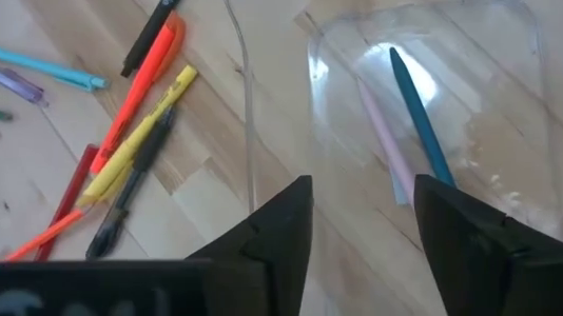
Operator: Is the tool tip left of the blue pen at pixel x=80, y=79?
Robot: no
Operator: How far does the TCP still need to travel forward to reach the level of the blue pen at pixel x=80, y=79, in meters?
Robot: Estimated 0.172 m.
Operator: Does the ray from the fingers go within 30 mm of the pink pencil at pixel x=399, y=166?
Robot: no
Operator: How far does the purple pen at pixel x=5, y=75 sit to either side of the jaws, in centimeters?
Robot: About 29.0 cm left, I think.
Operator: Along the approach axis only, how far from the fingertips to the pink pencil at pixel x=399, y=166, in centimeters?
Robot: 10.2 cm along the approach axis.
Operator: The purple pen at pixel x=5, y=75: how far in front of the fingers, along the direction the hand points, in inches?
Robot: I'd say 7.6 in.
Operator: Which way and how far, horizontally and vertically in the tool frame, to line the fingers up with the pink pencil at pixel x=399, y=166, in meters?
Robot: Go 0.033 m right and 0.045 m down.
